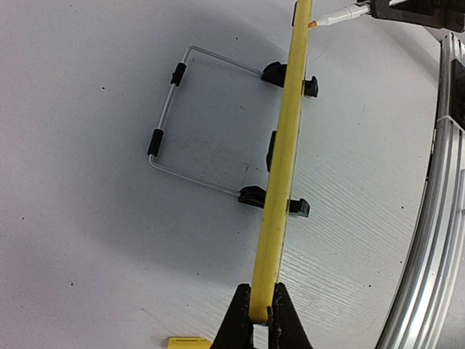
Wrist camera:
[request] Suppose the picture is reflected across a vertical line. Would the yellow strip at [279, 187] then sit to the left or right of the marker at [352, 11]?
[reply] Right.
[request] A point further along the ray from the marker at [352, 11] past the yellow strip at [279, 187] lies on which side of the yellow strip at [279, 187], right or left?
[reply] Left.
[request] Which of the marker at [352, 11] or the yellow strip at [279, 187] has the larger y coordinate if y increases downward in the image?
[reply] The yellow strip.
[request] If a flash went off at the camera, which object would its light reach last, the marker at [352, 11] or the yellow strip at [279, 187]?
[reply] The marker.
